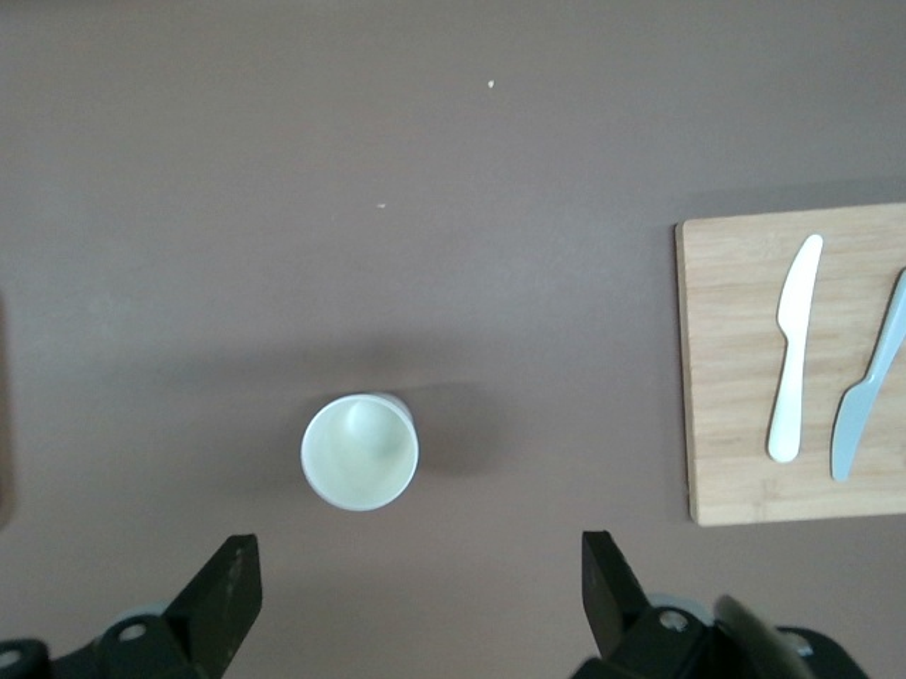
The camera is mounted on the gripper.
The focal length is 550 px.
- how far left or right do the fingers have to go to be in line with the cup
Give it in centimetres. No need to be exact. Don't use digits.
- left by six centimetres
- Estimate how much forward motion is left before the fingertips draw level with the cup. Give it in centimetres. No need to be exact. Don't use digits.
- twenty-seven centimetres
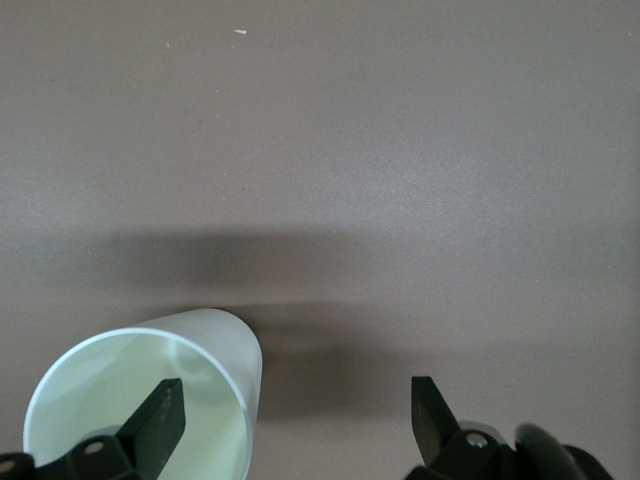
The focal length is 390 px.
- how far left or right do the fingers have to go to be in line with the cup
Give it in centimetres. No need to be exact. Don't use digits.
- left by eight centimetres
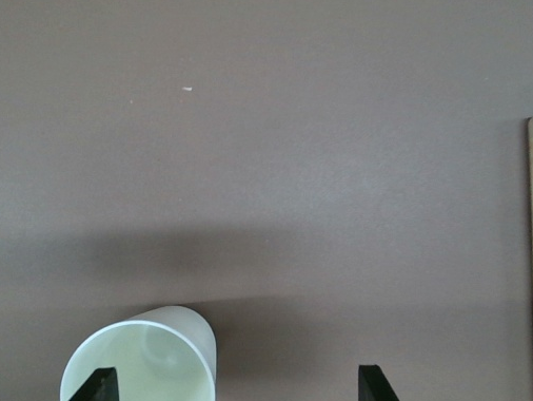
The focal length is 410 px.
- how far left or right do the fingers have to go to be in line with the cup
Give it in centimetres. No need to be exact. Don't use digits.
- left by six centimetres
